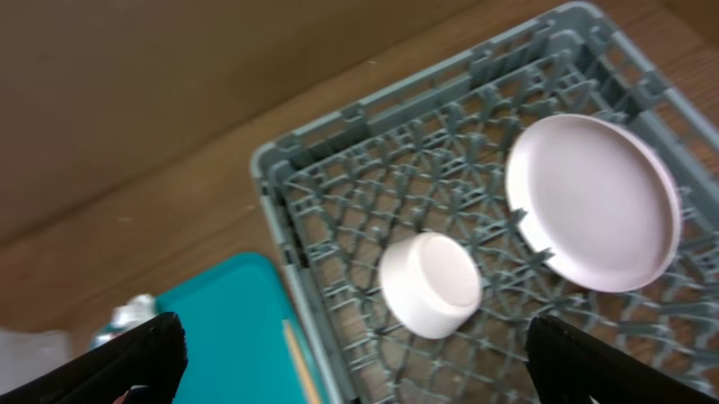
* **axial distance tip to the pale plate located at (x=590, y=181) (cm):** 26.7
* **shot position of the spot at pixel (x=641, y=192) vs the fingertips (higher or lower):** higher
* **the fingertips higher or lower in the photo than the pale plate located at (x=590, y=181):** lower
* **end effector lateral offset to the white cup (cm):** 7.4 right
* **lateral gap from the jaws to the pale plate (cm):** 23.2 right
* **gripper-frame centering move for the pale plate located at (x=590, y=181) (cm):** 23.2 right, then 6.1 down
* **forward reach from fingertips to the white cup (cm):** 22.8
